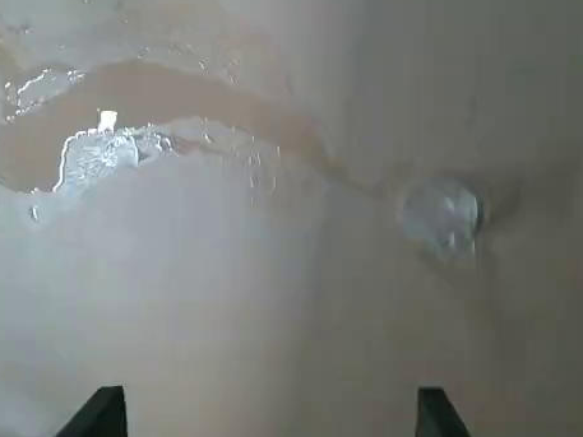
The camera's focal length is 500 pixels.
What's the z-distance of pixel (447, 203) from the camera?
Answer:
It's 55.1 centimeters away.
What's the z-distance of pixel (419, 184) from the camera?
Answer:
It's 55.2 centimeters away.
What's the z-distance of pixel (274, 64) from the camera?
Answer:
It's 55.2 centimeters away.
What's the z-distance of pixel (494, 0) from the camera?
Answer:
It's 49.9 centimeters away.
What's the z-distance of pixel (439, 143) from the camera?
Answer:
It's 53.9 centimeters away.
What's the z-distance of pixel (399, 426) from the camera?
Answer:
It's 62.1 centimeters away.
